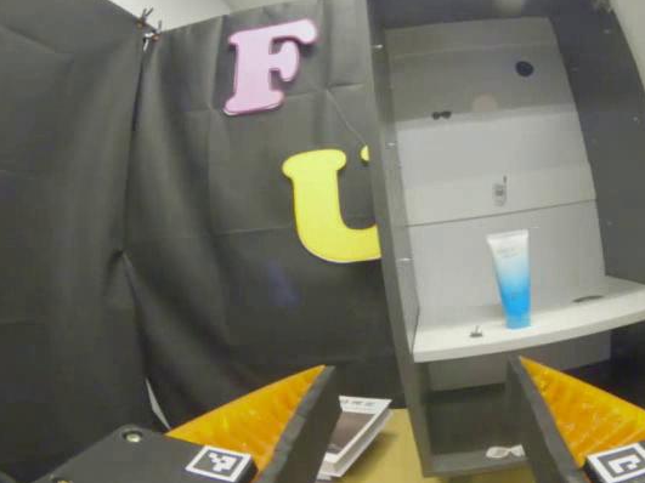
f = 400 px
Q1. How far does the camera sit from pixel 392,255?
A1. 426 mm

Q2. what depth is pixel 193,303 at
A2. 1080 mm

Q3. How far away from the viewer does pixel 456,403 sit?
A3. 632 mm

